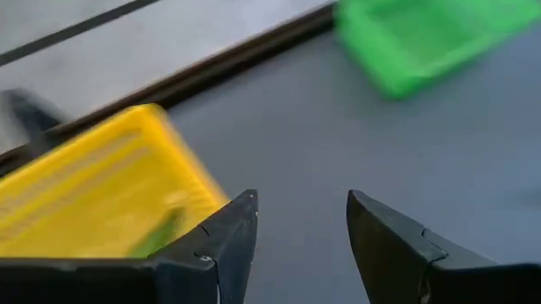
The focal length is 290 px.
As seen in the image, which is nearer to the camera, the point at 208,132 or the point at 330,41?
the point at 208,132

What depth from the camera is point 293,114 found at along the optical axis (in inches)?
10.56

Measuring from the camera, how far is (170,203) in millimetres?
229

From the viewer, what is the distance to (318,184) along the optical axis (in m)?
0.24

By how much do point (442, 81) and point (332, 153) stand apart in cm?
14.0

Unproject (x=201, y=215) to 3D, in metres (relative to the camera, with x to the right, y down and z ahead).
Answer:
(-0.054, 0.049, 0.225)

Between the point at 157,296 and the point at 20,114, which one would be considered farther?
the point at 20,114

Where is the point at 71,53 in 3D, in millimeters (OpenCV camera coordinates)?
(-922, -455, 1347)

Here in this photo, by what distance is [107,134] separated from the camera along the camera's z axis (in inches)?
7.72

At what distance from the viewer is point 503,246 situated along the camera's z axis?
0.727 feet

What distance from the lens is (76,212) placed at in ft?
0.73

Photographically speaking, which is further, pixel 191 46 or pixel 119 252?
pixel 191 46

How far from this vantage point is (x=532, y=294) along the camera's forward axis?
0.04 meters

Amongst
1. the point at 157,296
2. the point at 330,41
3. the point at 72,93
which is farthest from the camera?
the point at 72,93

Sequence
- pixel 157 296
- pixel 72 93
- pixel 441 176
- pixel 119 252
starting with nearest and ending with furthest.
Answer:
1. pixel 157 296
2. pixel 119 252
3. pixel 441 176
4. pixel 72 93

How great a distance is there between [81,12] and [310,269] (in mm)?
1760

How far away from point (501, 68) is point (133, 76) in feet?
4.39

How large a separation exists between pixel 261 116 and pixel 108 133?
12.5cm

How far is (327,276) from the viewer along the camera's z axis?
21.6 cm

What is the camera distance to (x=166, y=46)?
134.7 cm

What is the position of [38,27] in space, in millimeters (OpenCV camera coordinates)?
(-1129, -608, 1421)

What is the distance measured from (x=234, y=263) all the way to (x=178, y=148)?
0.432ft

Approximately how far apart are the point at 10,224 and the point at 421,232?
25.0 cm
